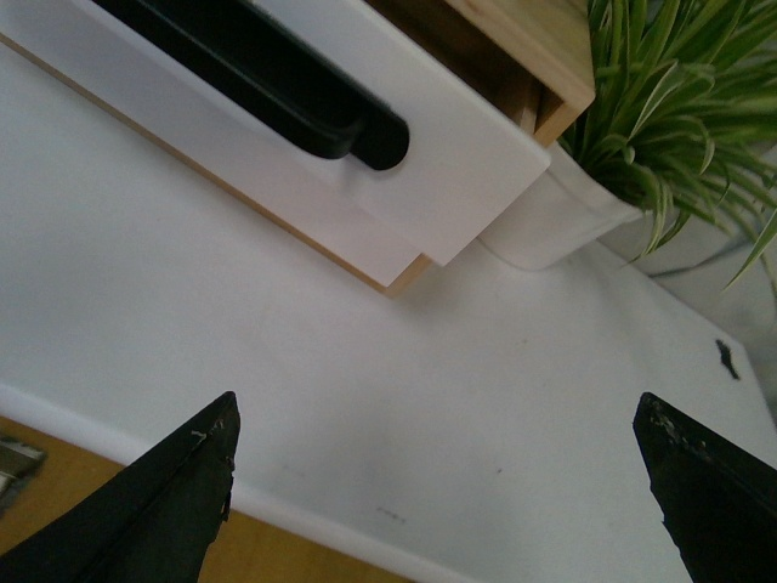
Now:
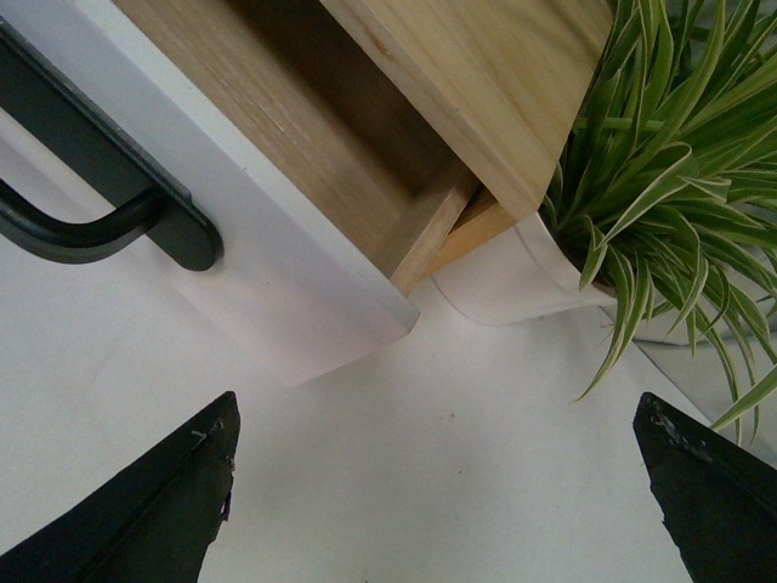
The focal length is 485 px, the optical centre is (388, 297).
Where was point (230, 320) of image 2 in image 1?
[399, 214]
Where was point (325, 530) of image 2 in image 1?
[457, 433]
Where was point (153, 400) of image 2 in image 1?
[304, 342]
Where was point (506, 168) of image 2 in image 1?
[567, 72]
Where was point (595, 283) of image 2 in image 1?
[621, 197]
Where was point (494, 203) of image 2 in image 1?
[561, 102]
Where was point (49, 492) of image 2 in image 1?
[253, 411]
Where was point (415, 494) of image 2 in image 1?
[516, 405]
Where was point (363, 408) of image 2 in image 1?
[456, 341]
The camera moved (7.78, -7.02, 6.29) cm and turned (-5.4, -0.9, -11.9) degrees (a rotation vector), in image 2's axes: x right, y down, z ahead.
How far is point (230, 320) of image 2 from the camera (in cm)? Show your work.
Same point in image 1: (399, 214)
Lens distortion: small
Without the rotation = (399, 214) rotated by (5.4, 0.9, 11.9) degrees = (429, 171)
Parallax in x = 429 - 230 = 199 px
Pixels from centre = 429 - 388 = 41 px
Depth = (focal length * move right - pixels from centre * move ahead) / parallax = (485 * 7.78 - 41 * 6.29) / 199 = (3773.3 - 257.89) / 199 = 3515.41 / 199 = 17.7 cm
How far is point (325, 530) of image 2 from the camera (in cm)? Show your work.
Same point in image 1: (457, 433)
Lens distortion: small
Without the rotation = (457, 433) rotated by (5.4, 0.9, 11.9) degrees = (439, 397)
Parallax in y = 397 - 530 = -133 px
Pixels from centre = 397 - 297 = 100 px
Depth = (focal length * move down - pixels from centre * move ahead) / parallax = (485 * (-7.02) - 100 * 6.29) / (-133) = (-3404.7 - 629) / (-133) = -4033.7 / (-133) = 30.3 cm
